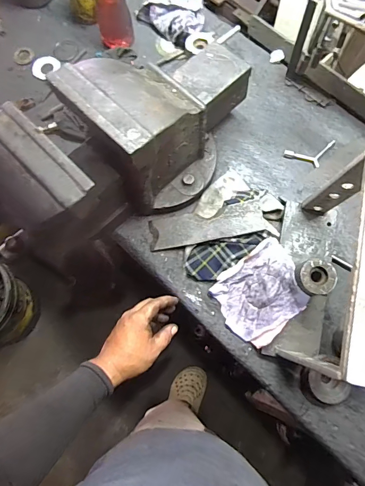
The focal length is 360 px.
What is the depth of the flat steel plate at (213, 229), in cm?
72.6
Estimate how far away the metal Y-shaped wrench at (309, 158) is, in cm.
79.8
